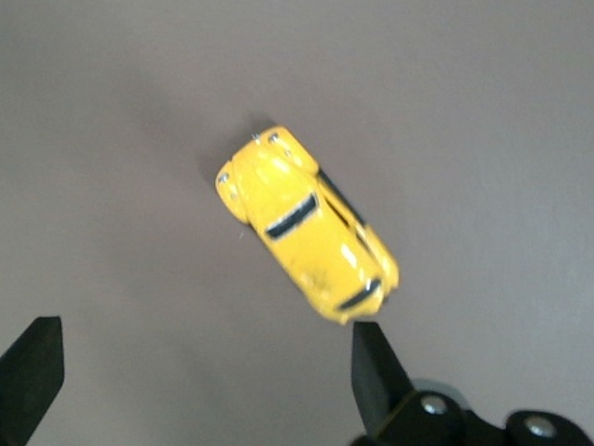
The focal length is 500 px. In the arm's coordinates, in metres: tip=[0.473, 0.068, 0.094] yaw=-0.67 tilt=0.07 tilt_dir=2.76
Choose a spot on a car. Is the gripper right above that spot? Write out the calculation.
Car: pixel (305, 223)
Where the gripper would land: (233, 238)
Error right in the picture ≈ 0.036 m
Error up in the picture ≈ 0.018 m
Picture right, in the arm's axes = (cos(yaw), sin(yaw)) = (cos(-0.67), sin(-0.67)) = (0.784, -0.621)
Picture up, in the arm's axes = (-sin(yaw), cos(yaw)) = (0.621, 0.784)
Move = error right × picture right + error up × picture up = 0.036 × (0.784, -0.621) + 0.018 × (0.621, 0.784) = (0.039, -0.008) m
Target = tip + move = (0.473, 0.068) + (0.039, -0.008) = (0.512, 0.060) m
Distance to move = √(0.039² + (-0.008)²) = 0.040 m
Lined up (within 0.02 m)? 0.040 ≥ 0.02, so no
